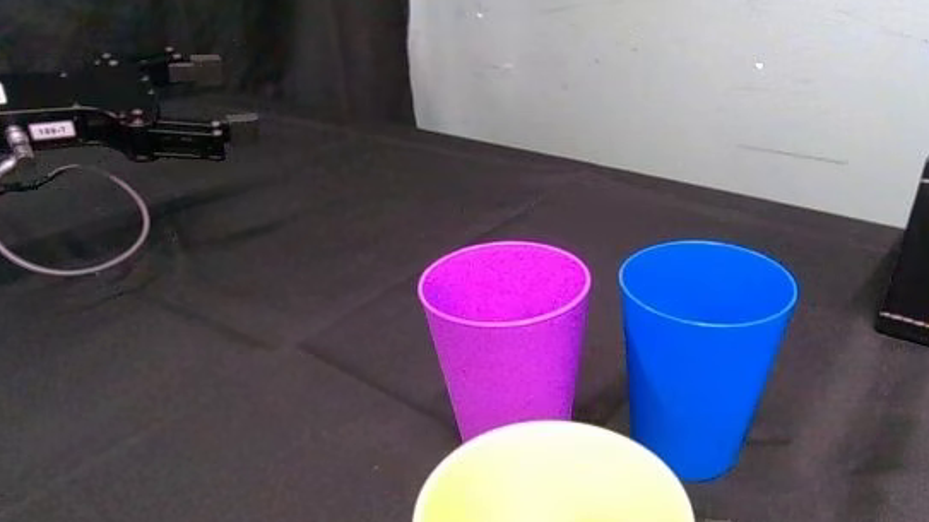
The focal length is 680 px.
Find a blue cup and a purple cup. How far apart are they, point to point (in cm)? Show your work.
Blue cup: pixel (709, 305), depth ≈ 27.9 cm
Purple cup: pixel (507, 302), depth ≈ 28.7 cm
Difference across the image ≈ 8.4 cm
Depth difference = 28.7 − 27.9 = 0.8 cm
Total distance = √(difference across the image² + depth difference²) = √(8.4² + 0.8²) = 8.4 cm
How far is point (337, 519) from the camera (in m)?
0.261
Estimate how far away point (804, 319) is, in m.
0.374
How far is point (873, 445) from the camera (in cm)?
28.7
